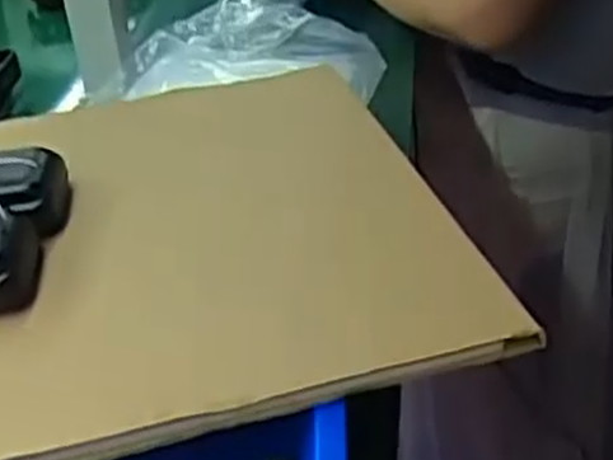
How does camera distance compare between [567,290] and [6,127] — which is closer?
[6,127]

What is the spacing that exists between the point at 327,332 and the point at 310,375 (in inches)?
2.34

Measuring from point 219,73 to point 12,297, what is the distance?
0.395m

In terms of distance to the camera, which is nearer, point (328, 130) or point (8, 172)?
point (8, 172)

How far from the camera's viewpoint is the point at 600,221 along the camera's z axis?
3.510ft

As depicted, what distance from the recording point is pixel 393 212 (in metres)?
0.958

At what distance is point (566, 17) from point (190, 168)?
39.3 cm

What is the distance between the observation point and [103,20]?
2.891ft

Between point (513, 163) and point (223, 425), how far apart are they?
0.674 m

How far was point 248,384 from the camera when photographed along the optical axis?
1.061 metres

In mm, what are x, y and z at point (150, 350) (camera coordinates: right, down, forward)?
(-172, 133, 1052)

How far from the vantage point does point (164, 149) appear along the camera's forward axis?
2.532 ft

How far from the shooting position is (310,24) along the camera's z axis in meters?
0.821

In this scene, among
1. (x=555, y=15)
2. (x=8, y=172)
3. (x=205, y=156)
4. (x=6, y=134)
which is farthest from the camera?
(x=555, y=15)

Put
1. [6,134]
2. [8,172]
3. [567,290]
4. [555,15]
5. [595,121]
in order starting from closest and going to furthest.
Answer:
[8,172], [6,134], [555,15], [595,121], [567,290]

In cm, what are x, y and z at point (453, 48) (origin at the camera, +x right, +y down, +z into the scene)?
(13.6, -16.7, 89.8)

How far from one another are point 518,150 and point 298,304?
283mm

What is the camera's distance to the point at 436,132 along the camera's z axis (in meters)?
0.944

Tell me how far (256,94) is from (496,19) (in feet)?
1.063

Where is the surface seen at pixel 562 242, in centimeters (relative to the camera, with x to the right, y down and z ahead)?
(28.3, 1.4, 105.8)

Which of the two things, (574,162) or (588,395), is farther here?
(588,395)

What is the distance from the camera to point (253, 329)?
1023 millimetres

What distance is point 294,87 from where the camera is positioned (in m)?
0.727
